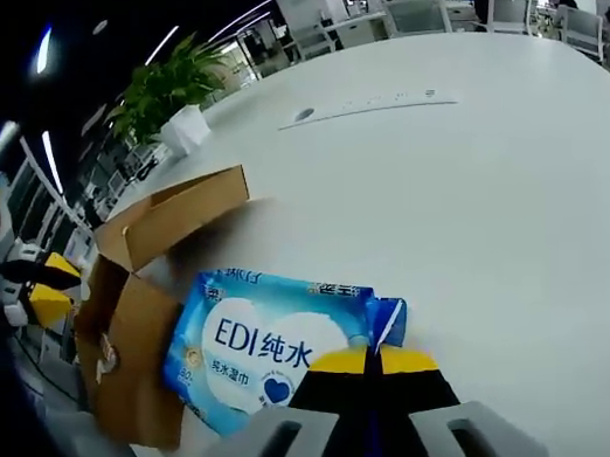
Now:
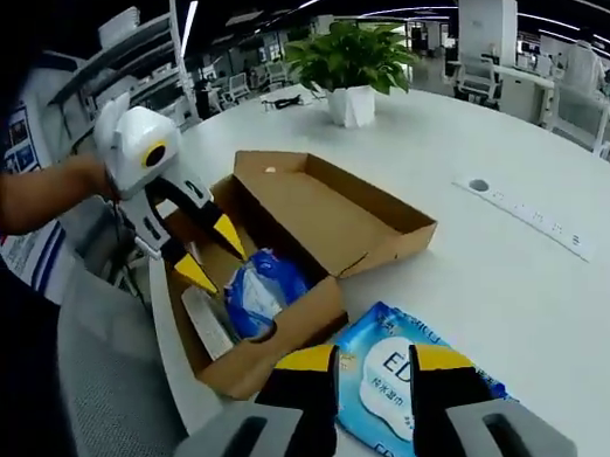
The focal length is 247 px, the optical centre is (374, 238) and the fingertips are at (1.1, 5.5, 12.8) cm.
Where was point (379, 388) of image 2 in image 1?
[220, 372]
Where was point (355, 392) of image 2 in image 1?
[208, 388]
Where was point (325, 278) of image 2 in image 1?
[128, 280]
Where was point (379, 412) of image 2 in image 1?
[232, 400]
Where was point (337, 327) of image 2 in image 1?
[175, 322]
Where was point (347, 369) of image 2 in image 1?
[198, 366]
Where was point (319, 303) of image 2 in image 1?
[139, 306]
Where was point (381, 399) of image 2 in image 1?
[227, 384]
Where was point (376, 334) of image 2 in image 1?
[206, 309]
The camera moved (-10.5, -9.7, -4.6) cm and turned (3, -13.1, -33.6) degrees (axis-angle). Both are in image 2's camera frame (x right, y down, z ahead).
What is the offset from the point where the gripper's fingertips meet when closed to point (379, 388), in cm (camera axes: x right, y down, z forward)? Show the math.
Same point in image 1: (220, 372)
Lens distortion: too large to triangulate
Depth ≈ 18.3 cm
Right of the camera ≈ 0.4 cm
Down from the camera ≈ 12.8 cm
Offset = (right, down, depth) − fingertips = (0.4, 12.8, 18.3) − (1.1, 5.5, 12.8) = (-0.7, 7.3, 5.5) cm
Between the fingers? no
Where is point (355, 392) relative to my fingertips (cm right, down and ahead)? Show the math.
Same point in image 1: (208, 388)
Lens distortion: too large to triangulate
Depth ≈ 18.4 cm
Right of the camera ≈ -1.6 cm
Down from the camera ≈ 13.3 cm
Offset = (right, down, depth) − fingertips = (-1.6, 13.3, 18.4) − (1.1, 5.5, 12.8) = (-2.7, 7.8, 5.6) cm
Between the fingers? no
